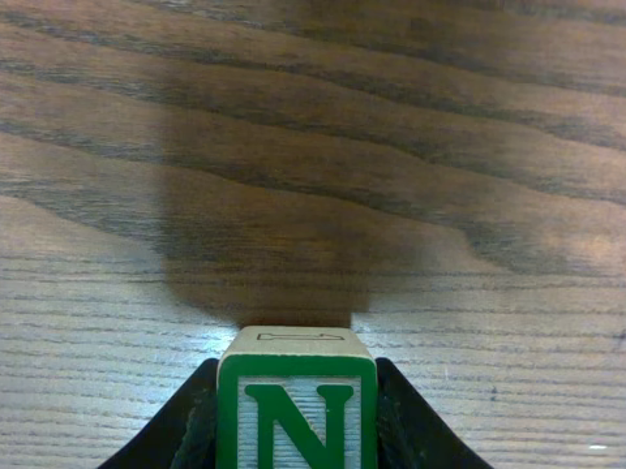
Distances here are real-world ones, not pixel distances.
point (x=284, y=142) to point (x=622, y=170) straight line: 0.085 m
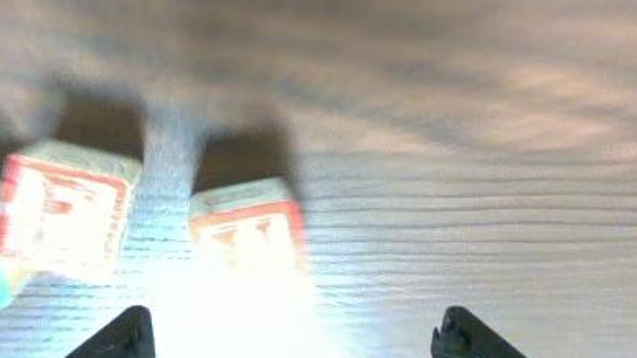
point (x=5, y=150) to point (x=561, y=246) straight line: 0.199 m
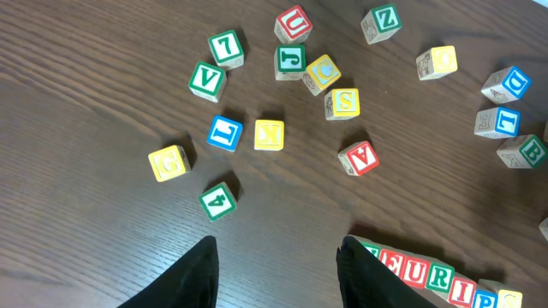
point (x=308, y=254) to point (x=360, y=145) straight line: 0.139 m
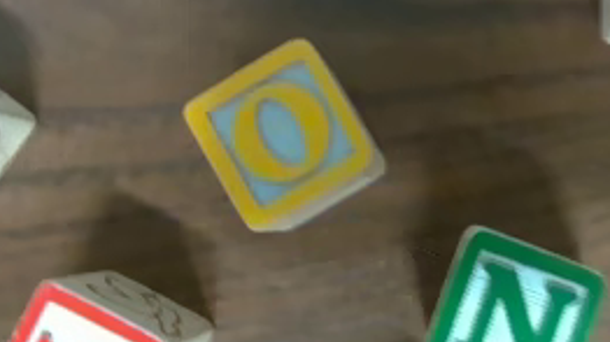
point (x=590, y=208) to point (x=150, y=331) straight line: 0.100 m
